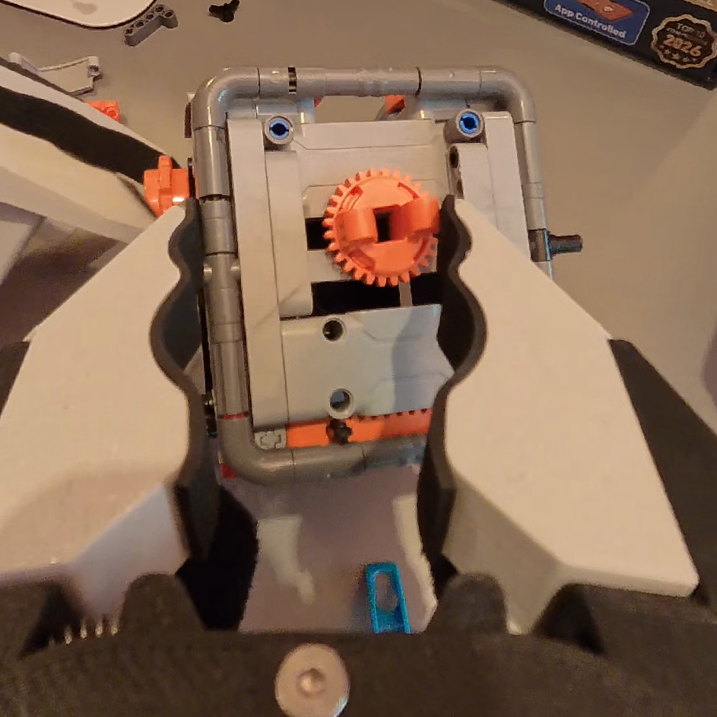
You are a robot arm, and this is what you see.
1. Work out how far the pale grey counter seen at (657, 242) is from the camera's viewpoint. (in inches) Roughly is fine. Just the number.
11
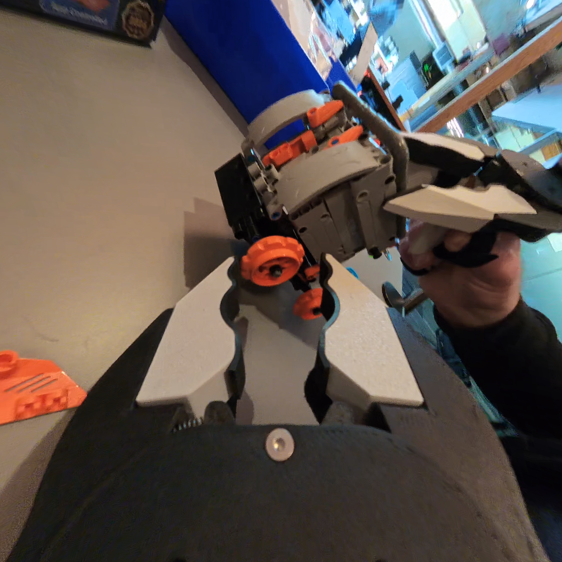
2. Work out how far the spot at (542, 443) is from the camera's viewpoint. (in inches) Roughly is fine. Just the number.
10
